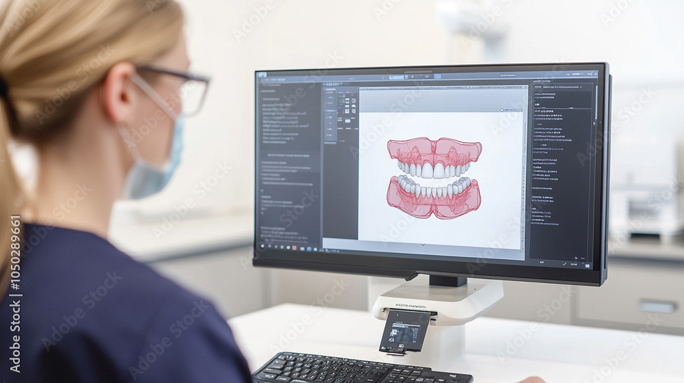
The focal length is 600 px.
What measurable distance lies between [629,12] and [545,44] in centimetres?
34

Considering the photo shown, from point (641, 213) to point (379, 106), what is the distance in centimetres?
148

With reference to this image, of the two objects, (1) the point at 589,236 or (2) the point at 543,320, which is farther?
(2) the point at 543,320

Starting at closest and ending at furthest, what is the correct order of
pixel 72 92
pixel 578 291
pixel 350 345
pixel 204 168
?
pixel 72 92, pixel 350 345, pixel 578 291, pixel 204 168

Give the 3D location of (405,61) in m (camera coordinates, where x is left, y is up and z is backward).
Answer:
(-0.30, 0.60, -2.78)

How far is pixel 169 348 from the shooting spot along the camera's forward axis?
1.77 feet

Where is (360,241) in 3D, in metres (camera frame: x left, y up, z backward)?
(-0.04, -0.09, -1.12)

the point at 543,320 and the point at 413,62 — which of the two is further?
the point at 413,62

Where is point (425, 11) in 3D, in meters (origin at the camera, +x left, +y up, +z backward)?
(-0.38, 0.82, -2.74)

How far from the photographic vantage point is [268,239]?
3.86ft

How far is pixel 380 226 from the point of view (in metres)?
1.10

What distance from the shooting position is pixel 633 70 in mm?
2408

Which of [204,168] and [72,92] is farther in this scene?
[204,168]

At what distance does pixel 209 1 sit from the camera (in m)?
2.46

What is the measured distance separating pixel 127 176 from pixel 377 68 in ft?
1.72

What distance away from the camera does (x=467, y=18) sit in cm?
242

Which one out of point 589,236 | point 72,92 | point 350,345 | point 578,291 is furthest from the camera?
point 578,291

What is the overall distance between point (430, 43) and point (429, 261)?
6.23 feet

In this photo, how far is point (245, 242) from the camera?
234 cm

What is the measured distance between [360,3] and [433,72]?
6.00 ft

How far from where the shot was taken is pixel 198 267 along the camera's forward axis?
7.06 ft

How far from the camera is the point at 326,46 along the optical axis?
277cm

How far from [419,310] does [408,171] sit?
0.24 metres
